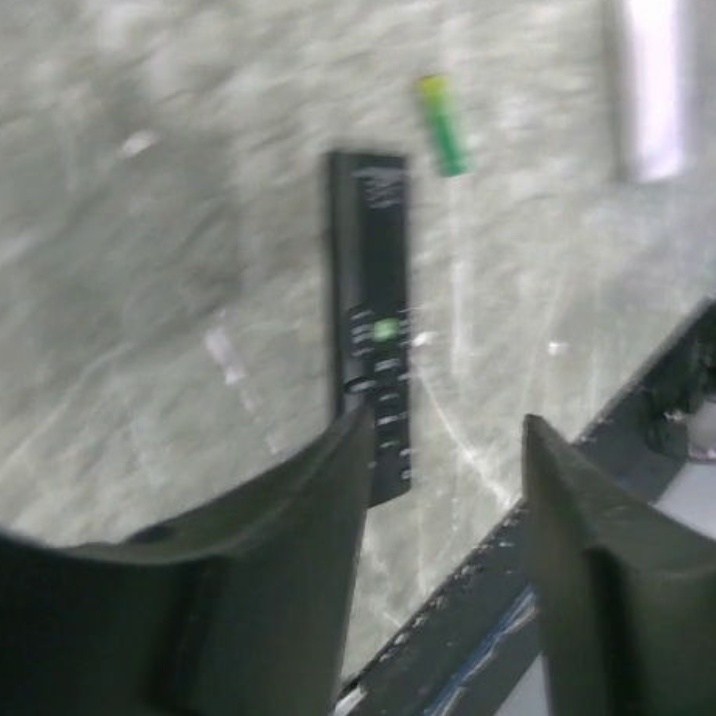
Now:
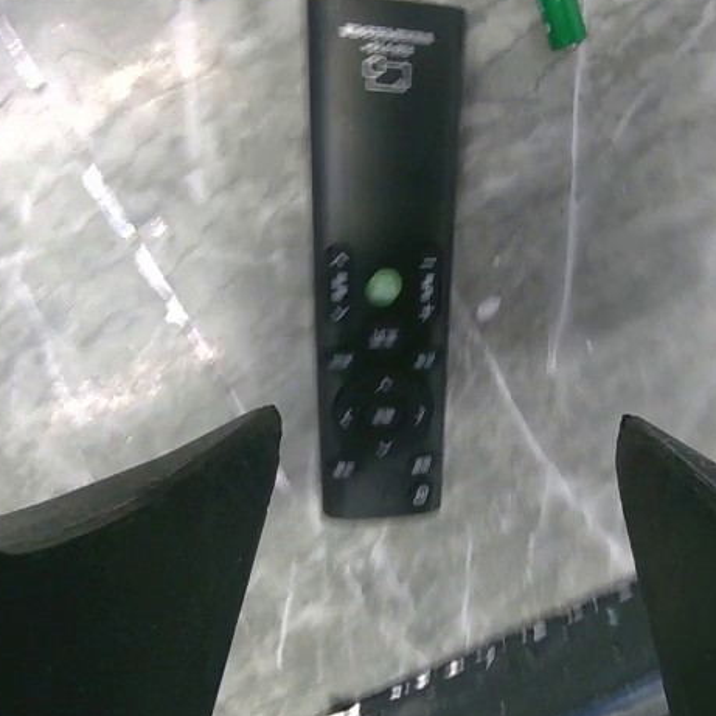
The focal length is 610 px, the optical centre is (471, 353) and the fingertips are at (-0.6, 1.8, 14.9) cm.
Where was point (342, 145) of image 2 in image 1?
[352, 240]
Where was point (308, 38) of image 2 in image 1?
[328, 176]
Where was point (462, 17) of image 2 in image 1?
[404, 161]
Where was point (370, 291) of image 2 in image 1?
[374, 334]
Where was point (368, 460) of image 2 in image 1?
[382, 454]
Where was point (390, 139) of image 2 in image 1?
[381, 235]
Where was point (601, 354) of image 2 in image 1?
[478, 359]
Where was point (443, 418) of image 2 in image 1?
[410, 418]
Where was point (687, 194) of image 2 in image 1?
[509, 253]
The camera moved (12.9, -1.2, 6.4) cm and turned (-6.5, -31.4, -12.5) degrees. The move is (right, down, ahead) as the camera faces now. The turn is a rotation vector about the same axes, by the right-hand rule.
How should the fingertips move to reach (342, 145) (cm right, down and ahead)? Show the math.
Match in image 1: (352, 240)
Lens distortion: small
With the camera's turn undone = (352, 240) rotated by (6.5, 31.4, 12.5) degrees = (736, 170)
Shift in x = 736 - 342 = 394 px
Pixels from centre = 736 - 471 = 265 px
Depth = (focal length * move right - pixels from centre * move ahead) / shift = (610 * 12.9 - 265 * 6.4) / 394 = (7869 - 1696) / 394 = 6173 / 394 = 15.7 cm
Right of the camera = (x - centre x) * depth / focal length = (342 - 471) * 15.7 / 610 = -3.3 cm
Down from the camera = (y - centre y) * depth / focal length = (145 - 353) * 15.7 / 610 = -5.4 cm
From the fingertips = (right, down, depth) - fingertips = (-3.3, -5.4, 15.7) - (-0.6, 1.8, 14.9) = (-2.7, -7.2, 0.8) cm
Between the fingers? no
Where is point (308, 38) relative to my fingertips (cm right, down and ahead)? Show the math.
Match in image 1: (328, 176)
Lens distortion: small
With the camera's turn undone = (328, 176) rotated by (6.5, 31.4, 12.5) degrees = (726, 97)
Shift in x = 726 - 308 = 418 px
Pixels from centre = 726 - 471 = 255 px
Depth = (focal length * move right - pixels from centre * move ahead) / shift = (610 * 12.9 - 255 * 6.4) / 418 = (7869 - 1632) / 418 = 6237 / 418 = 14.9 cm
Right of the camera = (x - centre x) * depth / focal length = (308 - 471) * 14.9 / 610 = -4.0 cm
Down from the camera = (y - centre y) * depth / focal length = (38 - 353) * 14.9 / 610 = -7.7 cm
From the fingertips = (right, down, depth) - fingertips = (-4.0, -7.7, 14.9) - (-0.6, 1.8, 14.9) = (-3.4, -9.5, 0.0) cm
Between the fingers? no
